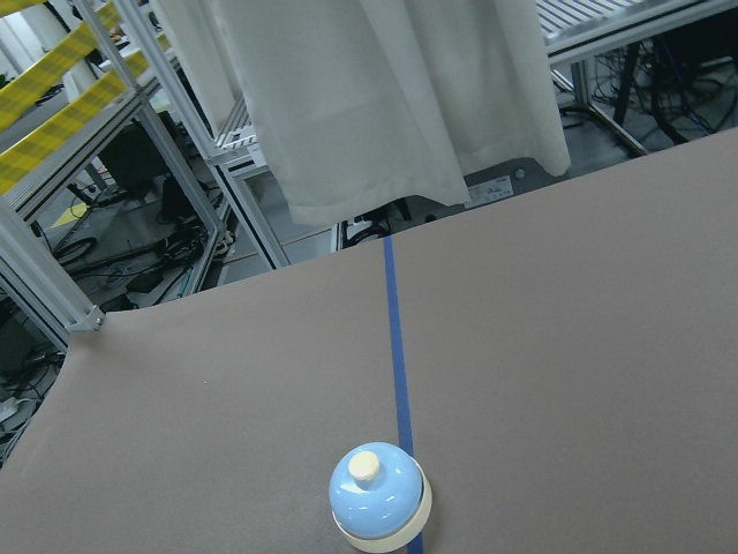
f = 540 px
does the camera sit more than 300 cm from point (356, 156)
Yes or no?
no
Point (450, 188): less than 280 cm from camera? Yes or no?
yes
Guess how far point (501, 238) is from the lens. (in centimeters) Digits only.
54.3
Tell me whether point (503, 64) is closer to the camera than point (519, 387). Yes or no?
no
